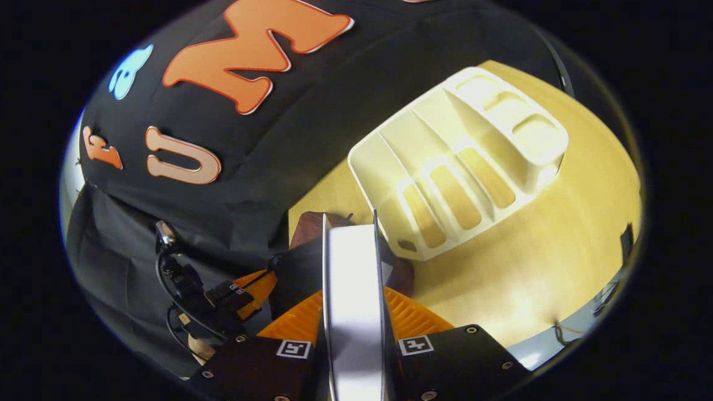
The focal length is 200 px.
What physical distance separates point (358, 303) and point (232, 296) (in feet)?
0.677

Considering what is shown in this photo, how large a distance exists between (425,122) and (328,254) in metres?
0.319

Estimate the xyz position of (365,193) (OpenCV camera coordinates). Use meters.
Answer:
(0.016, -0.014, 0.332)

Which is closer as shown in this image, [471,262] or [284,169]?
[471,262]

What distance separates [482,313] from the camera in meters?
0.248

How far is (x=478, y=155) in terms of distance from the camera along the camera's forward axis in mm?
365

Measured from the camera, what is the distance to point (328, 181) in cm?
70.4

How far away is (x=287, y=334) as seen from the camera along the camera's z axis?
7.5 centimetres

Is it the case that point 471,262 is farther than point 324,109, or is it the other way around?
point 324,109

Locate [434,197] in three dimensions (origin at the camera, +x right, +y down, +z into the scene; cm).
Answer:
(17.2, -0.9, 41.1)

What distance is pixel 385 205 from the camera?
0.366 meters

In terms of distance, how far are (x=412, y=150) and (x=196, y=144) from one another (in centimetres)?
54.3

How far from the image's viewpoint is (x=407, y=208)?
1.440 feet

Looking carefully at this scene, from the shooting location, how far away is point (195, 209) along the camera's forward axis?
1.725 feet

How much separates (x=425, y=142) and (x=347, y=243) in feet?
1.086

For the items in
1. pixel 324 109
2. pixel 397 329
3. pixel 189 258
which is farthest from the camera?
pixel 189 258

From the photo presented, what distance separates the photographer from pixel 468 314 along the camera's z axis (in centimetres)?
26.5

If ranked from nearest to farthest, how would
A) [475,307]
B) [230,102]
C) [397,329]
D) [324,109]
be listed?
[397,329] < [475,307] < [230,102] < [324,109]

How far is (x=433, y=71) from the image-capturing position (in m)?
0.396

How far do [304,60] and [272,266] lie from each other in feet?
1.473

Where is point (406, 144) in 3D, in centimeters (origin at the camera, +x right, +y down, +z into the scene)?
(10.0, -12.6, 37.1)

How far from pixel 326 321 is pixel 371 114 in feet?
1.765
